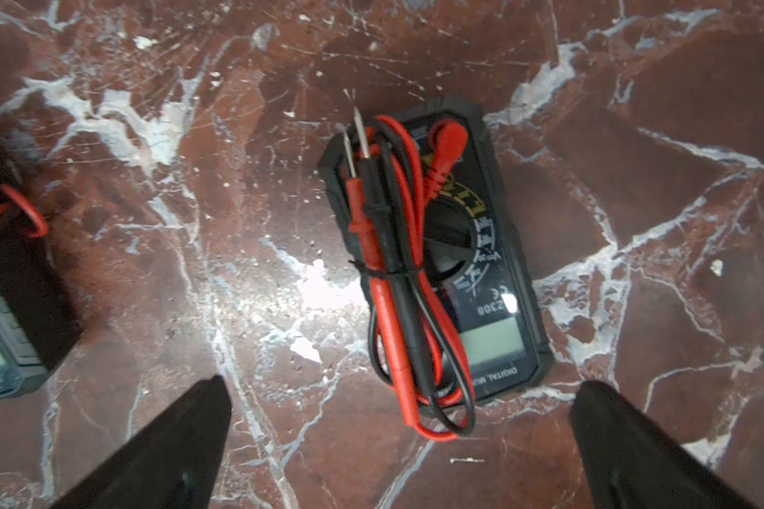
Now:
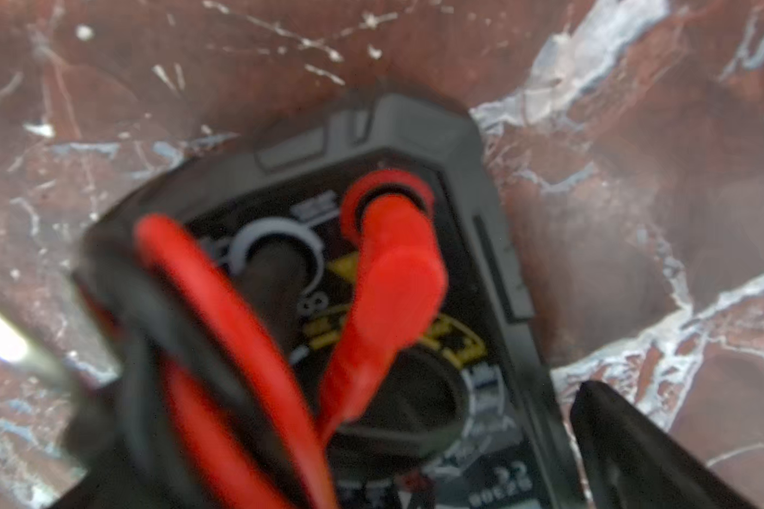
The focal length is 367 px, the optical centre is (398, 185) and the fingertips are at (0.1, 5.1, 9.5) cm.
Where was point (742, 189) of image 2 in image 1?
[632, 168]
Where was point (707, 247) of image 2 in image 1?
[619, 203]
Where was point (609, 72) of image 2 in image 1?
[549, 101]
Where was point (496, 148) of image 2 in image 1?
[495, 136]
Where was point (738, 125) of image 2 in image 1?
[622, 131]
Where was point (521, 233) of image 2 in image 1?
[509, 185]
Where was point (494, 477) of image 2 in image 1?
[490, 295]
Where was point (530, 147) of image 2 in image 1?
[512, 136]
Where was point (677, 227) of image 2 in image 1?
[598, 188]
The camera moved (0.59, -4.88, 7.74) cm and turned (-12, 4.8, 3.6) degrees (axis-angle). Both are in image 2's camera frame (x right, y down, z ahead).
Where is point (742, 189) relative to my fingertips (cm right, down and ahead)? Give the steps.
In image 1: (632, 168)
Lens distortion: small
Corrected for the turn = (632, 168) rotated by (12, -4.8, -3.6) degrees = (594, 78)
Shift in x = 594 - 742 = -148 px
Pixels from centre = 594 - 398 = 196 px
Depth = (focal length · move right - pixels from centre · move ahead) / shift = (367 · 0.59 - 196 · 7.74) / (-148) = (216.53 - 1517.04) / (-148) = -1300.51 / (-148) = 8.8 cm
Right of the camera = (x - centre x) · depth / focal length = (742 - 398) · 8.8 / 367 = 8.2 cm
Down from the camera = (y - centre y) · depth / focal length = (189 - 185) · 8.8 / 367 = 0.1 cm
Offset = (right, down, depth) - fingertips = (8.2, 0.1, 8.8) - (0.1, 5.1, 9.5) = (8.1, -5.0, -0.7) cm
Between the fingers? no
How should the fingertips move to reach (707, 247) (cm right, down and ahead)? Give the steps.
In image 1: (619, 203)
Lens distortion: small
Corrected for the turn = (619, 203) rotated by (12, -4.8, -3.6) degrees = (580, 114)
Shift in y = 114 - 247 = -133 px
Pixels from centre = 114 - 185 = -71 px
Depth = (focal length · move down - pixels from centre · move ahead) / shift = (367 · (-4.88) - (-71) · 7.74) / (-133) = (-1790.96 - (-549.54)) / (-133) = -1241.42 / (-133) = 9.3 cm
Right of the camera = (x - centre x) · depth / focal length = (707 - 398) · 9.3 / 367 = 7.8 cm
Down from the camera = (y - centre y) · depth / focal length = (247 - 185) · 9.3 / 367 = 1.6 cm
Offset = (right, down, depth) - fingertips = (7.8, 1.6, 9.3) - (0.1, 5.1, 9.5) = (7.7, -3.5, -0.2) cm
Between the fingers? no
